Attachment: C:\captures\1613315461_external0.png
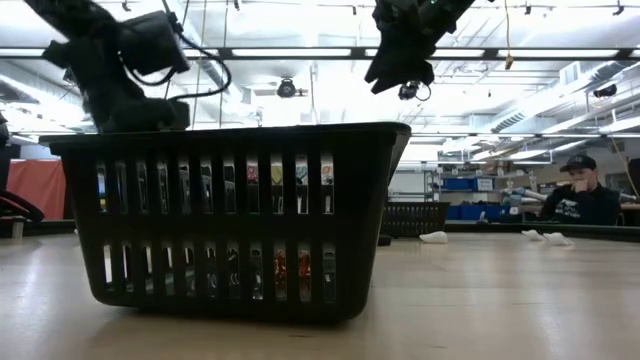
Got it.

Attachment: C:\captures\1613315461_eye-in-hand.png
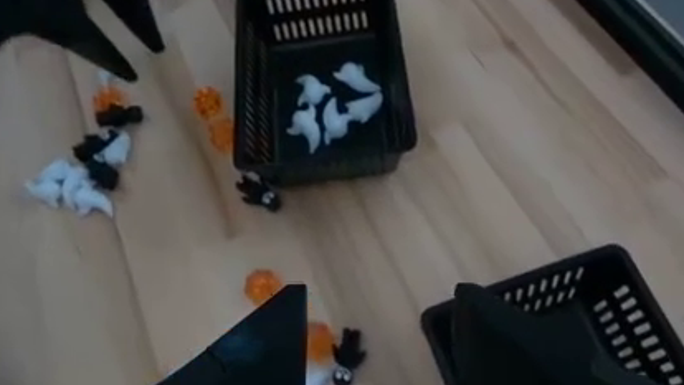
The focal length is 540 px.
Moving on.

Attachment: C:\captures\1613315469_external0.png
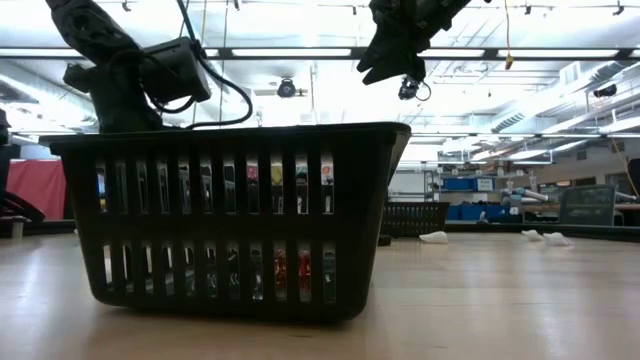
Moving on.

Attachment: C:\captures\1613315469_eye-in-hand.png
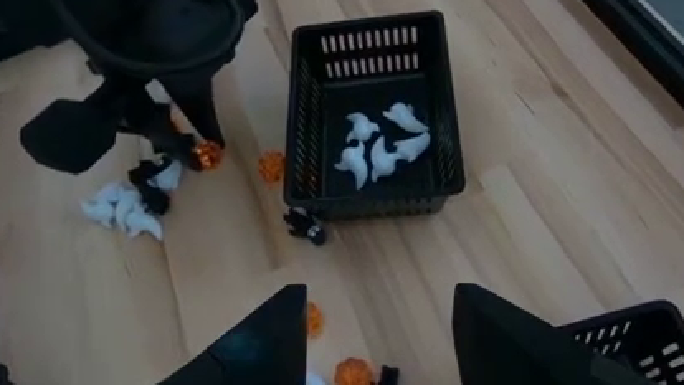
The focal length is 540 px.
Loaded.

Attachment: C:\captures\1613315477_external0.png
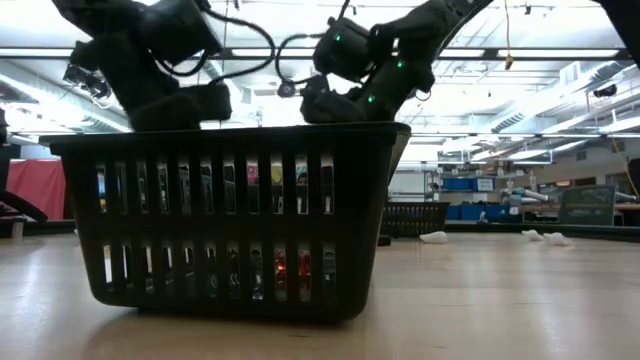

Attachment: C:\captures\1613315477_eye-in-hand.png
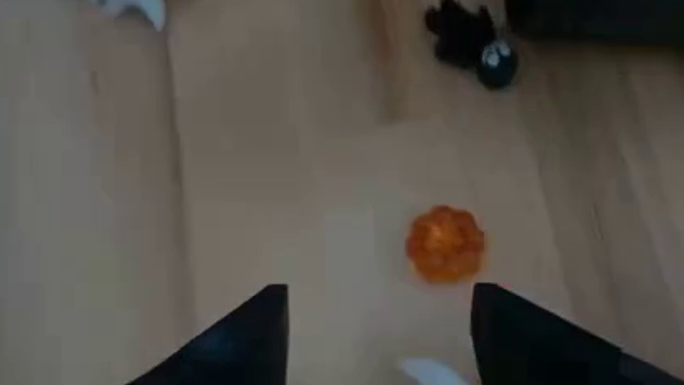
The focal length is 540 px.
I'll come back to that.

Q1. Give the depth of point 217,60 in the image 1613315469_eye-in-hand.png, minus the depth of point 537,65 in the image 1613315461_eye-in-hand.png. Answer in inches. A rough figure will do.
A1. -4 inches.

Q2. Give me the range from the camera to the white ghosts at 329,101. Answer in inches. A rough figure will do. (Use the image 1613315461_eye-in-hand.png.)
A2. 16 inches.

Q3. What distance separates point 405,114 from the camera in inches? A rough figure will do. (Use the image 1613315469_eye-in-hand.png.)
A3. 16 inches.

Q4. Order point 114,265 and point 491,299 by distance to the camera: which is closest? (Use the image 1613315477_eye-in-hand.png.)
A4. Point 491,299.

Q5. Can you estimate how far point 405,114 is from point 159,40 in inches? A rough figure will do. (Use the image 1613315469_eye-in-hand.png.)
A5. 7 inches.

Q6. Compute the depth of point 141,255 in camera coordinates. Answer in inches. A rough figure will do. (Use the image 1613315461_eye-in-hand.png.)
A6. 15 inches.

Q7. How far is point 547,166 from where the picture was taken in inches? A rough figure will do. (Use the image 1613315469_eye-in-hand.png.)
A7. 15 inches.

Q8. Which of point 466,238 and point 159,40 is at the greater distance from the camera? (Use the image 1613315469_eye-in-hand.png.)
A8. Point 466,238.

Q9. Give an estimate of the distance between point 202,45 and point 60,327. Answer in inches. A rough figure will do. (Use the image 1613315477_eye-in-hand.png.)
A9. 4 inches.

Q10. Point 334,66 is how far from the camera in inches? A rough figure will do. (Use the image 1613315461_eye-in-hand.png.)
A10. 16 inches.

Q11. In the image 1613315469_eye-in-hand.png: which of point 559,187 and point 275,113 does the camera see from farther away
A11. Point 275,113.

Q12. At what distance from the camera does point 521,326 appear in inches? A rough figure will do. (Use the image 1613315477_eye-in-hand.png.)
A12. 3 inches.

